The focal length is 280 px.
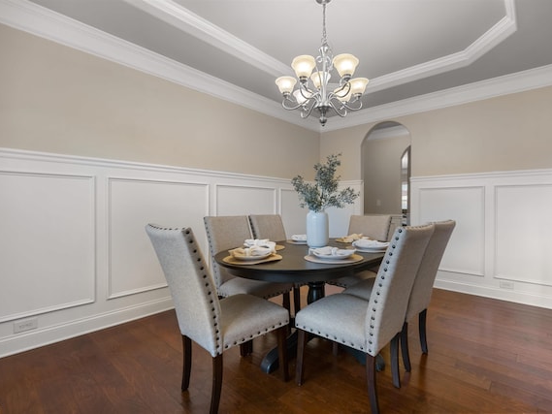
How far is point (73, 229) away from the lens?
2.26 metres

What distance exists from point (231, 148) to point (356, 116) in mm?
2033

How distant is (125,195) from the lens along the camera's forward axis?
253 cm

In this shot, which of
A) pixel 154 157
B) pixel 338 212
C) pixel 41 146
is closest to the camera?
pixel 41 146

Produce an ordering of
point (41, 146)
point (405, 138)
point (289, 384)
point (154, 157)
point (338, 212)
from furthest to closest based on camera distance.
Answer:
point (405, 138), point (338, 212), point (154, 157), point (41, 146), point (289, 384)

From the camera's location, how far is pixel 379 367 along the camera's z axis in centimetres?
168

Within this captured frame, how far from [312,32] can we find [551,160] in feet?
8.98

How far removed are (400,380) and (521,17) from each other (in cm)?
276

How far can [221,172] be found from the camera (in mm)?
3251

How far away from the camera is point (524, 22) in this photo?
2.06m

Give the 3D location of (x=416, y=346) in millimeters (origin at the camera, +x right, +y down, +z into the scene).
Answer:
(1031, 1020, 1955)

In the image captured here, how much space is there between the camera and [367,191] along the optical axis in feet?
21.0

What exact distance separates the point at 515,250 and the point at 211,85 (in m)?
3.82

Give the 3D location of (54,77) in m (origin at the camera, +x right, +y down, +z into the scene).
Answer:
(-1.66, -0.98, 2.17)

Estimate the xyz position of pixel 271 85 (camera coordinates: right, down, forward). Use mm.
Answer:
(-48, -1440, 3271)

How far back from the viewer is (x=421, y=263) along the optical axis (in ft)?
5.11

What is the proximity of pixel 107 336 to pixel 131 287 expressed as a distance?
443 millimetres

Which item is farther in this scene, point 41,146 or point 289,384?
point 41,146

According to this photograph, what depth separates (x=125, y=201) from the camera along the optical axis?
253 cm

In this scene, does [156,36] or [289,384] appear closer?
[289,384]

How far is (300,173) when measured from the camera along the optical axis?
4.27 meters

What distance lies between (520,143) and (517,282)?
59.7 inches

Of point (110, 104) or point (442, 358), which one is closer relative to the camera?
point (442, 358)
